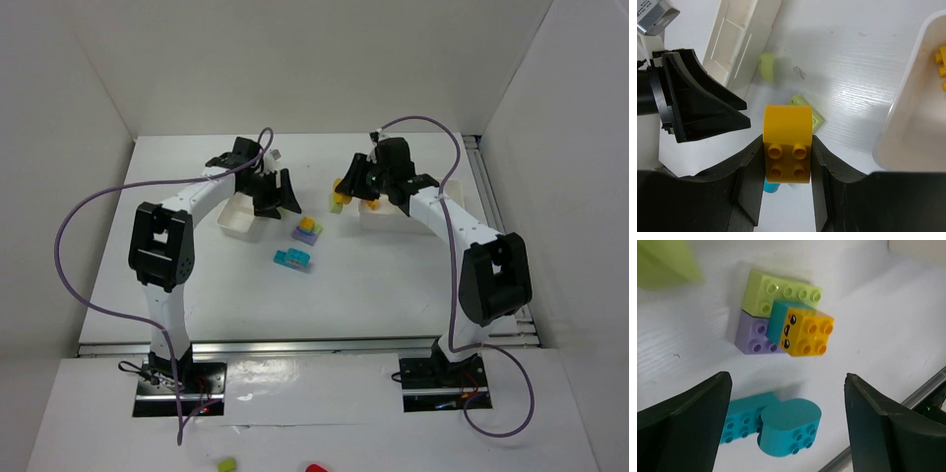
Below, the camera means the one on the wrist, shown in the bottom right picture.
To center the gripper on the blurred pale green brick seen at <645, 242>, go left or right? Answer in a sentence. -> With the gripper as reference, the blurred pale green brick seen at <645, 242> sits to the left.
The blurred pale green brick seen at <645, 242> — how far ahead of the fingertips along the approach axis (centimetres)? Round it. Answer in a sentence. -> The forward distance from the fingertips along the gripper's axis to the blurred pale green brick seen at <645, 242> is 6 cm.
